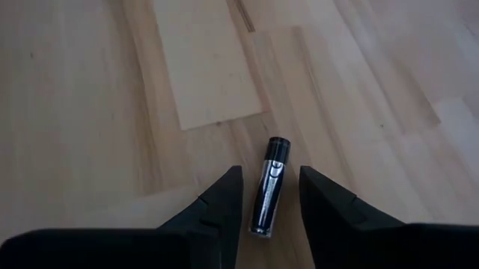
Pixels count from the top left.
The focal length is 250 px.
How far off is the black battery from whoever took this picture in inches? No need to be exact. Return JSON. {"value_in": 4}
